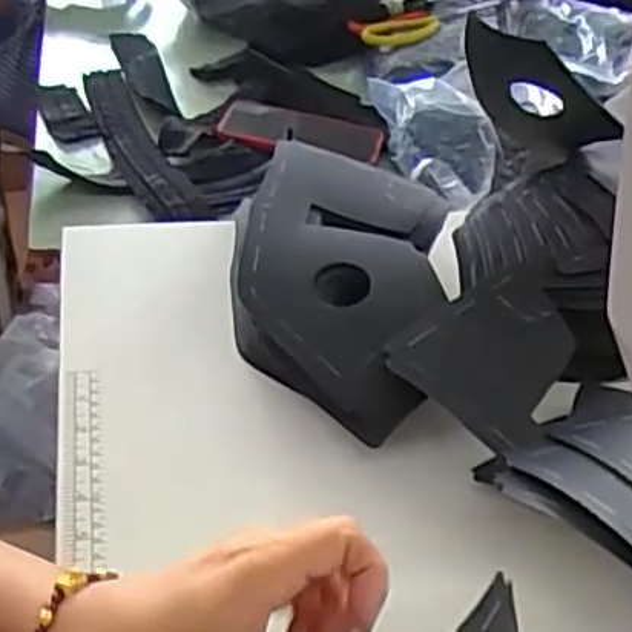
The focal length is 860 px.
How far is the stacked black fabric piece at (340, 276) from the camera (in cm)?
57.3
